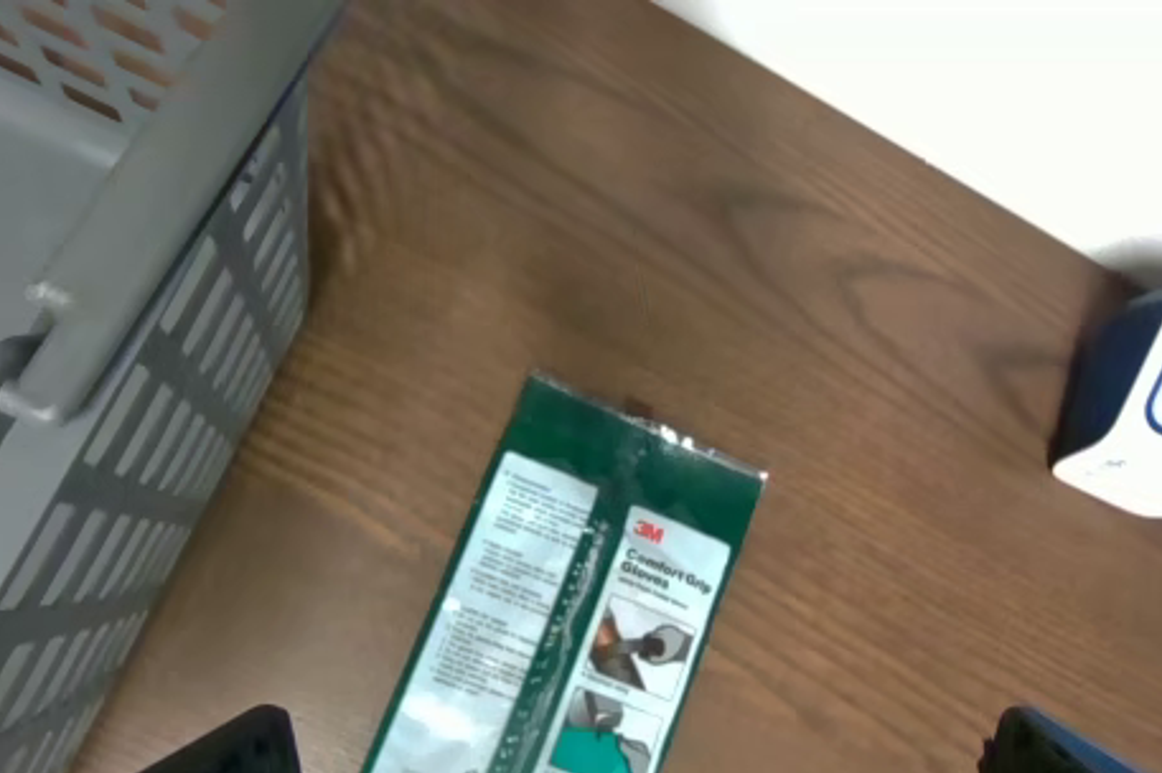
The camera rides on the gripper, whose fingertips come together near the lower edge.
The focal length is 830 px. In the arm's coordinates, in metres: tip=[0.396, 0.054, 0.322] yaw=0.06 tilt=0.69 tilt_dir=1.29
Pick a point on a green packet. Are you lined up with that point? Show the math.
Green packet: pixel (522, 741)
Going straight down, the gripper lands at: (453, 647)
Error right in the image ≈ 0.034 m
Error up in the image ≈ -0.044 m
Image right, in the arm's axes = (cos(yaw), sin(yaw)) = (cos(0.06), sin(0.06)) = (0.998, 0.060)
Image up, in the arm's axes = (-sin(yaw), cos(yaw)) = (-0.060, 0.998)
Move = error right · image right + error up · image up = 0.034 · (0.998, 0.060) + (-0.044) · (-0.060, 0.998) = (0.037, -0.042) m
Target = tip + move = (0.396, 0.054) + (0.037, -0.042) = (0.433, 0.012) m
Distance to move = √(0.037² + (-0.042)²) = 0.056 m
Lined up (within 0.02 m)? 0.056 ≥ 0.02, so no
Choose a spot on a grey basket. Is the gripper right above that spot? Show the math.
Grey basket: pixel (64, 136)
Going straight down, the gripper lands at: (453, 647)
Error right in the image ≈ -0.186 m
Error up in the image ≈ 0.227 m
Image right, in the arm's axes = (cos(yaw), sin(yaw)) = (cos(0.06), sin(0.06)) = (0.998, 0.060)
Image up, in the arm's axes = (-sin(yaw), cos(yaw)) = (-0.060, 0.998)
Move = error right · image right + error up · image up = -0.186 · (0.998, 0.060) + 0.227 · (-0.060, 0.998) = (-0.199, 0.215) m
Target = tip + move = (0.396, 0.054) + (-0.199, 0.215) = (0.197, 0.269) m
Distance to move = √((-0.199)² + 0.215²) = 0.293 m
Lined up (within 0.02 m)? 0.293 ≥ 0.02, so no
